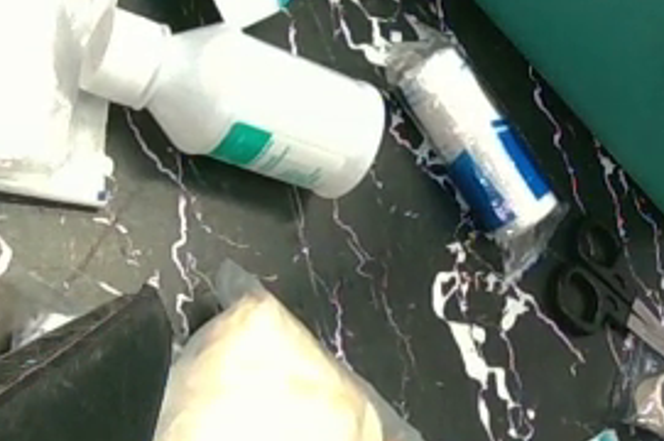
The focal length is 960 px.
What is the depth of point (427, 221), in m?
0.406
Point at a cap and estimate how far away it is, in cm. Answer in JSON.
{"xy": [123, 52], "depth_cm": 29.9}
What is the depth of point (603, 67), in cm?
45.3
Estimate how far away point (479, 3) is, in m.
0.459
